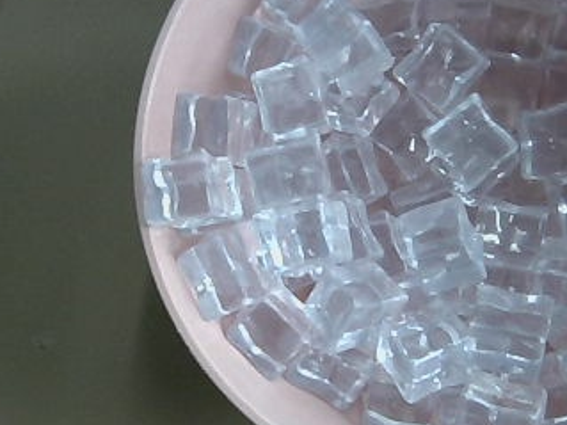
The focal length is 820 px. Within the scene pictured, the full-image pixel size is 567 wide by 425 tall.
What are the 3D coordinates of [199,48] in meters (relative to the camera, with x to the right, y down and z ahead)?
(-0.027, -0.053, 0.272)

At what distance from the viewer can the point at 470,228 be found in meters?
0.273

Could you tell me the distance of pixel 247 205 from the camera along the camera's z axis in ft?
0.859

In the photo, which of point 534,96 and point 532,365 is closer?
point 532,365

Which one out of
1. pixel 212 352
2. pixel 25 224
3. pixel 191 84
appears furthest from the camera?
pixel 25 224

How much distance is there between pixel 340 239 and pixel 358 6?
8.2cm

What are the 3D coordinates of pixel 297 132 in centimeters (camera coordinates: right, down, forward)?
(0.5, -2.6, 26.8)

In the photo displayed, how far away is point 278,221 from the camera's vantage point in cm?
26.3

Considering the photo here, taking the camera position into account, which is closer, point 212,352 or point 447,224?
point 212,352

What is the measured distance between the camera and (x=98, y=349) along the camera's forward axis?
345mm

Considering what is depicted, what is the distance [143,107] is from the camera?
0.826 feet

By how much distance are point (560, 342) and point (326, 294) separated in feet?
0.255

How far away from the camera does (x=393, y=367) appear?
26.2cm

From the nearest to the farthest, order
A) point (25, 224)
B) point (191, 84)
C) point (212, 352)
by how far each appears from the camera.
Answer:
point (212, 352) < point (191, 84) < point (25, 224)

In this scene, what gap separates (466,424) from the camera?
0.817ft

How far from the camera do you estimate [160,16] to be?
36.0 centimetres

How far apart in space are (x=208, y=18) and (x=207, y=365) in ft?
0.363

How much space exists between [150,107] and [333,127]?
68 mm

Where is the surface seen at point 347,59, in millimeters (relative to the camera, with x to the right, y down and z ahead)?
(21, -50, 276)

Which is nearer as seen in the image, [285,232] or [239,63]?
[285,232]

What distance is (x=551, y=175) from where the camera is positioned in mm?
291

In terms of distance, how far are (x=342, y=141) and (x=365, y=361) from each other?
78 mm

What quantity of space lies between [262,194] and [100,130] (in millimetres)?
122
